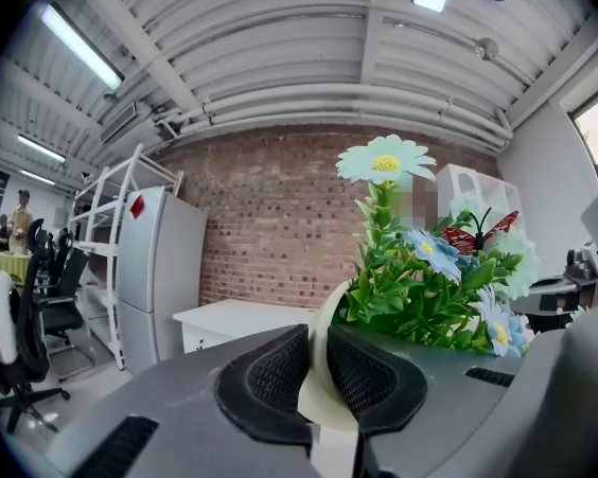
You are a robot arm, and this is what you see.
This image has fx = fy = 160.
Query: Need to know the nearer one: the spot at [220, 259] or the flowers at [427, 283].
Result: the flowers at [427, 283]
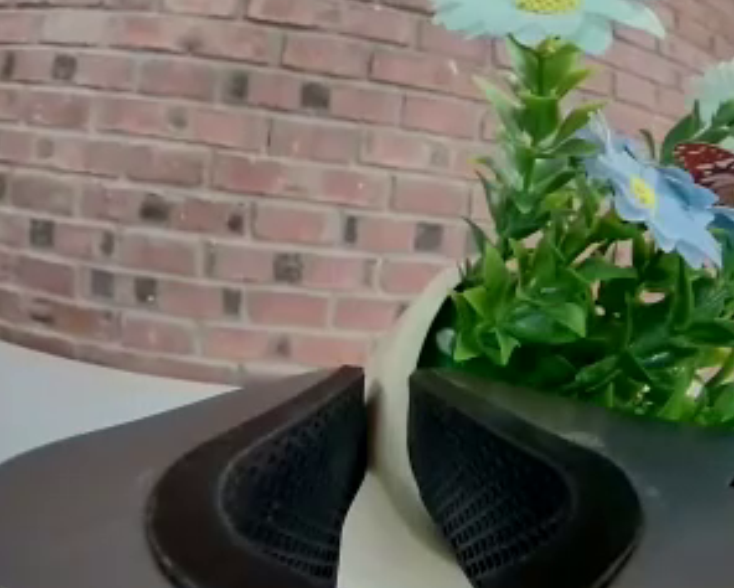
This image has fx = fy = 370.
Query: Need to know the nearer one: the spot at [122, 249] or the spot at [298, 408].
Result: the spot at [298, 408]
